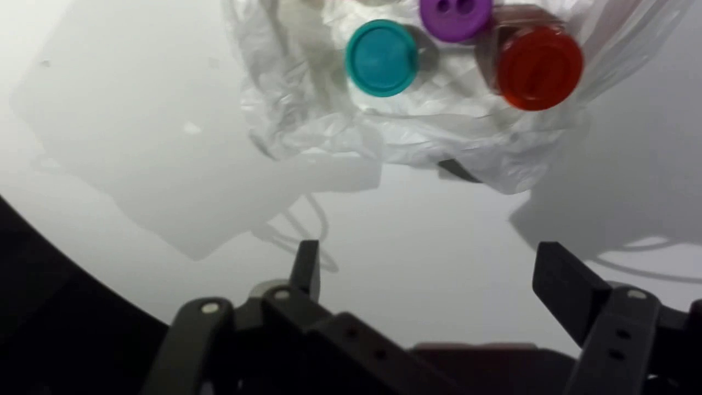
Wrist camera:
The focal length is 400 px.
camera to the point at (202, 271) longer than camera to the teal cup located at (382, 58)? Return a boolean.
true
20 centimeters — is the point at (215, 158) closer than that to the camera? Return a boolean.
false
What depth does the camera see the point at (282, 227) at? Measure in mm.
446 millimeters
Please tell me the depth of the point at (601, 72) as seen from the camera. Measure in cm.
29 centimeters
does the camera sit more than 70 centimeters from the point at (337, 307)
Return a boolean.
false
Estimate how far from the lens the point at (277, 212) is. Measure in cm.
44 centimeters
